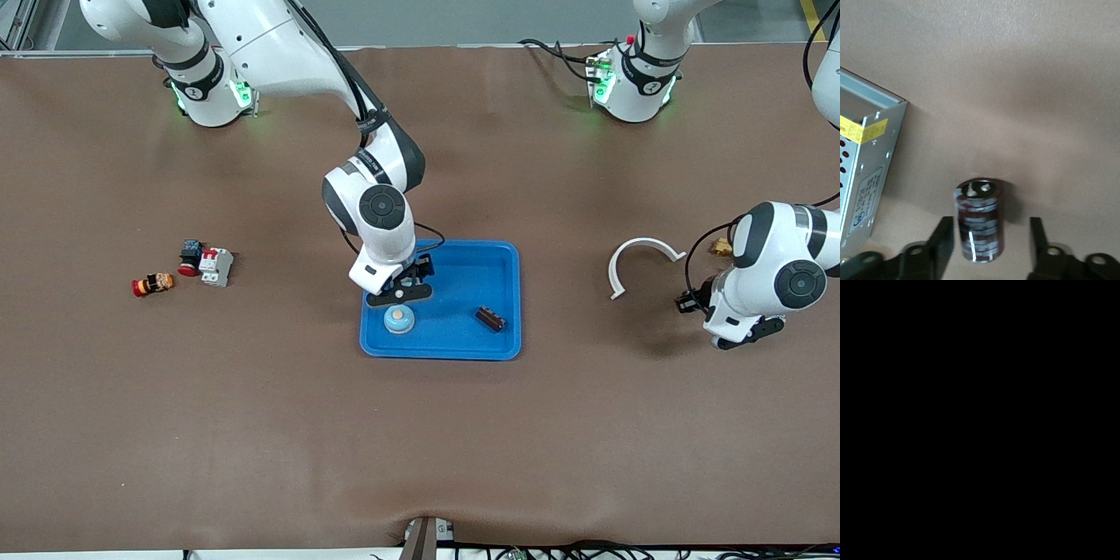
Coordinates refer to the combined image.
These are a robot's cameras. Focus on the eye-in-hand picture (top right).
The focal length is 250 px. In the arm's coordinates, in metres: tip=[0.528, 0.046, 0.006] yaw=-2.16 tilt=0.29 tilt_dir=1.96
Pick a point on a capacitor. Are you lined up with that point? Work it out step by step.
Capacitor: at (980, 220)
Where the gripper would land: (990, 238)
Gap right in the picture ≈ -0.001 m
Gap up in the picture ≈ 0.026 m
Picture right, in the arm's axes = (cos(yaw), sin(yaw)) = (cos(-2.16), sin(-2.16)) = (-0.556, -0.831)
Picture up, in the arm's axes = (-sin(yaw), cos(yaw)) = (0.831, -0.556)
Move = gap right * picture right + gap up * picture up = -0.001 * (-0.556, -0.831) + 0.026 * (0.831, -0.556) = (0.022, -0.014) m
Target = tip + move = (0.528, 0.046) + (0.022, -0.014) = (0.550, 0.032) m
Distance to move = sqrt(0.022^2 + (-0.014)^2) = 0.026 m
Lined up (within 0.02 m)? 0.026 >= 0.02, so no
